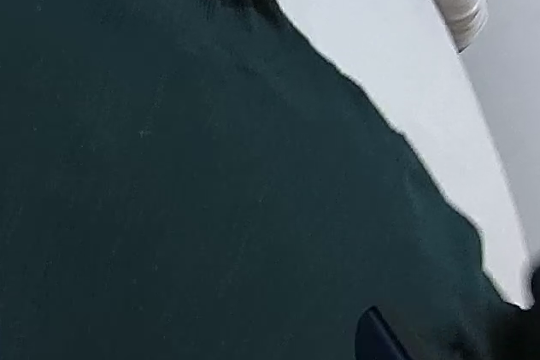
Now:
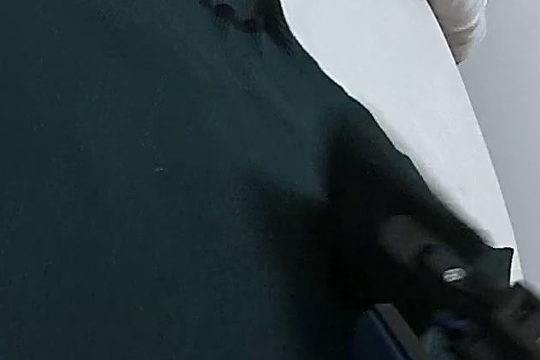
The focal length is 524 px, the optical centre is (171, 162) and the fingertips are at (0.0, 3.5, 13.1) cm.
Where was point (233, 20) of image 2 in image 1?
out of view
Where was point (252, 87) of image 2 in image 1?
[241, 62]
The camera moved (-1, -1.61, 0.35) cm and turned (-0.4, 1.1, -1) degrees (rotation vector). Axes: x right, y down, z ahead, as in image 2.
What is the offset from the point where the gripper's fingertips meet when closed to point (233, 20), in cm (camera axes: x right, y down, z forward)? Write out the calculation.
In image 1: out of view, so can't triangulate
Depth by eye ≈ 29.7 cm
Right of the camera ≈ 3.7 cm
Down from the camera ≈ -8.3 cm
Offset = (right, down, depth) - fingertips = (3.7, -8.3, 29.7) - (0.0, 3.5, 13.1) = (3.7, -11.8, 16.6) cm
Is that point where the fingertips would close? no
